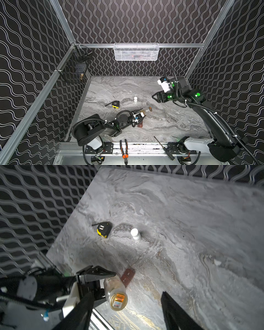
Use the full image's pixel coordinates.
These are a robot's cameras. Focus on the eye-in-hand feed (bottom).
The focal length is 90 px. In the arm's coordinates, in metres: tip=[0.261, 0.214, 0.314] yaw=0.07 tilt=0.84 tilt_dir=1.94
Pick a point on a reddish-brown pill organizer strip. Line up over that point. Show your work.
Reddish-brown pill organizer strip: at (127, 277)
Where the gripper would land: (150, 283)
Gap right in the image: about -0.092 m
Gap up in the image: about 0.021 m
Image right, in the arm's axes = (cos(yaw), sin(yaw)) = (cos(0.07), sin(0.07)) = (0.998, 0.070)
Image up, in the arm's axes = (-sin(yaw), cos(yaw)) = (-0.070, 0.998)
Move = gap right * image right + gap up * image up = -0.092 * (0.998, 0.070) + 0.021 * (-0.070, 0.998) = (-0.093, 0.015) m
New position = tip + move = (0.261, 0.214) + (-0.093, 0.015) = (0.168, 0.229) m
Distance to move = sqrt((-0.093)^2 + 0.015^2) = 0.094 m
Lined up already (within 0.02 m)? 0.094 >= 0.02, so no
